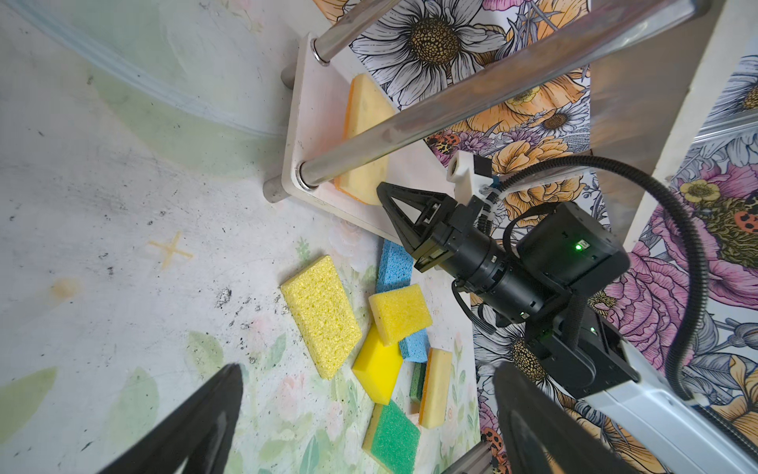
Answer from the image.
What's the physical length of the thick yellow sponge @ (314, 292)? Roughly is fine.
~12 centimeters

